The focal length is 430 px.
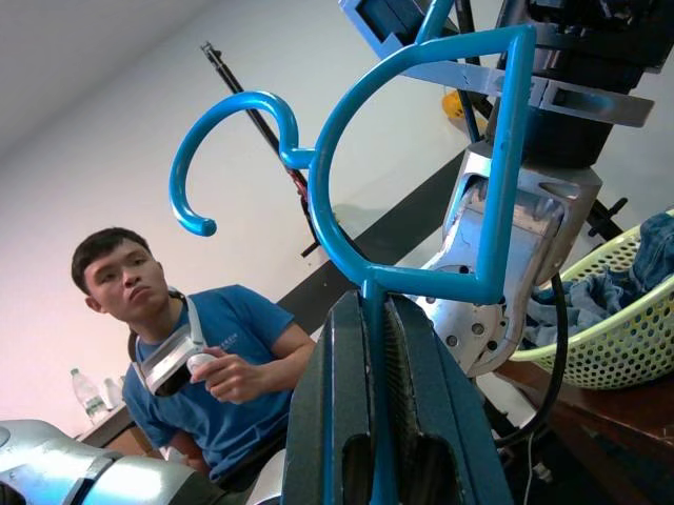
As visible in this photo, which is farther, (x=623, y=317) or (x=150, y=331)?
(x=150, y=331)

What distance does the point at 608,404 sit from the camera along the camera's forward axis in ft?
1.559

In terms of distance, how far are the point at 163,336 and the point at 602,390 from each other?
2.956 ft

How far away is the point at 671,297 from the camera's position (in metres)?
0.408

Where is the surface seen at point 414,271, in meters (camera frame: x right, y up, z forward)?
(0.018, -0.007, 0.098)

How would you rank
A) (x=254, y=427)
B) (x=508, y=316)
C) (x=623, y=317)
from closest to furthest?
(x=508, y=316) < (x=623, y=317) < (x=254, y=427)

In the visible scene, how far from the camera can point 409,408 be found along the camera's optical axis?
0.068 meters

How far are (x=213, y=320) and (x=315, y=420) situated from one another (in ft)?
3.391

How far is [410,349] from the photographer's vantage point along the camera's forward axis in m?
0.078

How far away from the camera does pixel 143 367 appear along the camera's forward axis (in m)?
0.965

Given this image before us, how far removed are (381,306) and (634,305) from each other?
0.421 meters

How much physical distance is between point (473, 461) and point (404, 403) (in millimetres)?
13

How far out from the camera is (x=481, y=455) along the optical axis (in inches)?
2.52

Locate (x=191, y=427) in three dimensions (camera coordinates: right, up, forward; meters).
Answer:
(-0.359, -0.456, 1.022)

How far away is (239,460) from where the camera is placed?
0.994 metres

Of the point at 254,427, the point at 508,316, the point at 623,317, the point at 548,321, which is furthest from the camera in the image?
the point at 254,427

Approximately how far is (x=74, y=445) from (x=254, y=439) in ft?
2.535

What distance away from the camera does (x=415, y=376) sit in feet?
0.237

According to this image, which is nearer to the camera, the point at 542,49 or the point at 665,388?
the point at 542,49

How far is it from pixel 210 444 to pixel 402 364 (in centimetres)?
109.5

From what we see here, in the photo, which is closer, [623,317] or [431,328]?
[431,328]

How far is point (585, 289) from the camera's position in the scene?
53.4cm

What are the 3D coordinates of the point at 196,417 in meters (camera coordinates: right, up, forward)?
(-0.343, -0.426, 1.013)
